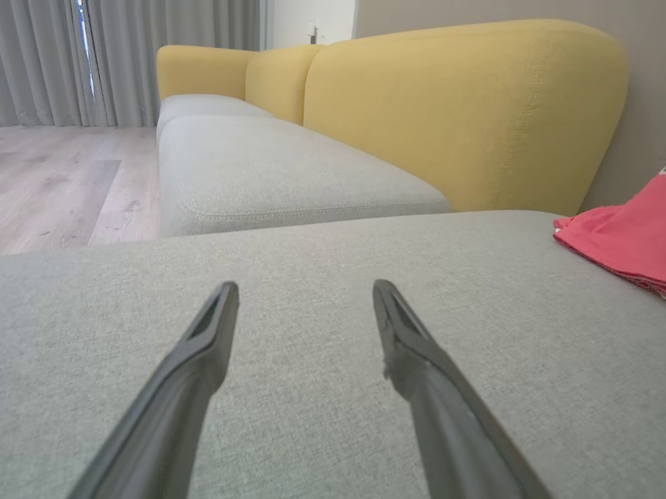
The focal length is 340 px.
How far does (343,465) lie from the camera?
142 mm

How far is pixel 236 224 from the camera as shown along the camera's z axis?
1.676 ft

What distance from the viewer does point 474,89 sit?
2.323 ft

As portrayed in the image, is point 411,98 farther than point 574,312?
Yes

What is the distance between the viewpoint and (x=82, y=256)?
277mm

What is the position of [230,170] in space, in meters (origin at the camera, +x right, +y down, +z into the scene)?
(-0.191, -0.149, 0.625)

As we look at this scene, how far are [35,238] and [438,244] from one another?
125.4cm

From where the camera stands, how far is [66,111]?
2724 mm

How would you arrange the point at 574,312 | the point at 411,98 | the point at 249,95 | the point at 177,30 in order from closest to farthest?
the point at 574,312 → the point at 411,98 → the point at 249,95 → the point at 177,30

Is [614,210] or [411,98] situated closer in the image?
[614,210]

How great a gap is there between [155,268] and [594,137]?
836 mm

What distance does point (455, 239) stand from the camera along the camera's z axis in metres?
0.39

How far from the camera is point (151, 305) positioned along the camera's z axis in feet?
0.71

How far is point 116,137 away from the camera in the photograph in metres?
2.50

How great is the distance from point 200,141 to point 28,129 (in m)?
2.78

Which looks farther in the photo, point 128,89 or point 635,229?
point 128,89

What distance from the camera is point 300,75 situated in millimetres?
1529

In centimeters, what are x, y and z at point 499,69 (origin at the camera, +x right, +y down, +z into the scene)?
(31.0, -33.6, 66.1)

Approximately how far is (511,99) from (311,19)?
1890mm

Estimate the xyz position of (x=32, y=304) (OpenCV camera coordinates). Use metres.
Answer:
(-0.203, 0.037, 0.206)

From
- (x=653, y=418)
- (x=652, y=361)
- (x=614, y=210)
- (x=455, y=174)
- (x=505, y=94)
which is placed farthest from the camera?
(x=455, y=174)

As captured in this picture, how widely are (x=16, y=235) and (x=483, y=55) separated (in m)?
1.41

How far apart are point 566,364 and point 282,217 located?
1.362 ft
